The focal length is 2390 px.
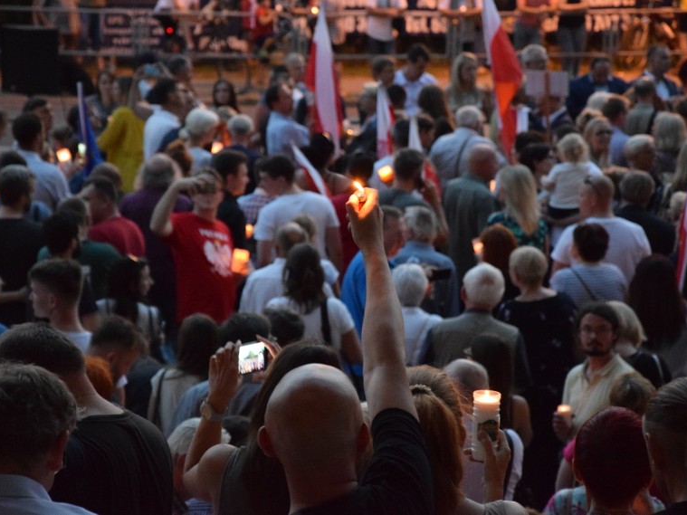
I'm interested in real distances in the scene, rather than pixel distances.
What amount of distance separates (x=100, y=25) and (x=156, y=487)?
30.4m

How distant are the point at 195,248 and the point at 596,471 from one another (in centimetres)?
833

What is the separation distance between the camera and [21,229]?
13.6 meters

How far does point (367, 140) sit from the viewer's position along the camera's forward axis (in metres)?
22.2

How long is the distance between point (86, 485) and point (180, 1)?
30.7m

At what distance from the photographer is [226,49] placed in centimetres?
3795

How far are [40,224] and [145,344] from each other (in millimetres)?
3295

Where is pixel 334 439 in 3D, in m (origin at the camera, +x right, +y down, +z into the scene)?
(-0.02, 0.35, 4.60)

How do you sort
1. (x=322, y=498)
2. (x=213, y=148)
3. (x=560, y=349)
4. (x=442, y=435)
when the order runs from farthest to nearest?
(x=213, y=148), (x=560, y=349), (x=442, y=435), (x=322, y=498)

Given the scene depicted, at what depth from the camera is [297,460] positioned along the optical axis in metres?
4.62

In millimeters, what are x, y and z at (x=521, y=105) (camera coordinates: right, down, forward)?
(1732, -1477, 23185)

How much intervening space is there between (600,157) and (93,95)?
860cm

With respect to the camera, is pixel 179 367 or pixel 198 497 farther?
pixel 179 367

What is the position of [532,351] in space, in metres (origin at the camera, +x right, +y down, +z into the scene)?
(0.98, 0.49, 12.36)

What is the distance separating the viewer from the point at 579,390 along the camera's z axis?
35.7 feet

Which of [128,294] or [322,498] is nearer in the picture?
[322,498]

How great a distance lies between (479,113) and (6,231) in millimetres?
6744

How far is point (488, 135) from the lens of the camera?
23.8 meters

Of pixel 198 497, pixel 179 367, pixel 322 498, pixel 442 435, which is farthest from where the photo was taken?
pixel 179 367

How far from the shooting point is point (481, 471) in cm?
746

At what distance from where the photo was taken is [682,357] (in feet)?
41.0

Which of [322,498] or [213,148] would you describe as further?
[213,148]

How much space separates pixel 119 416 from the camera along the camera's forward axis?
6507 mm
